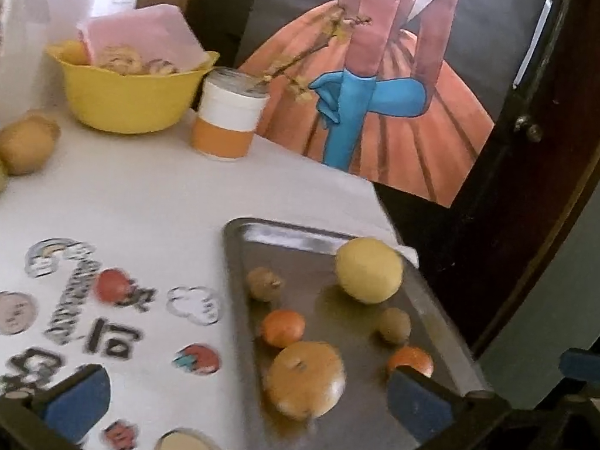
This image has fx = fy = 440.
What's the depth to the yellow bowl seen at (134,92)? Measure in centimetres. ~44.8 centimetres.
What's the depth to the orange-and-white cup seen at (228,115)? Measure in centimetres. ~50.7 centimetres.
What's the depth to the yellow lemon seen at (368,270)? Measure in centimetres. ~35.2 centimetres.
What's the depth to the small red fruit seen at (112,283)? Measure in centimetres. ~28.5 centimetres.
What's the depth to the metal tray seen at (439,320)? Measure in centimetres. ~36.7 centimetres.
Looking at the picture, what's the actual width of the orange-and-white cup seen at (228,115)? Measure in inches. ~3.1 inches.
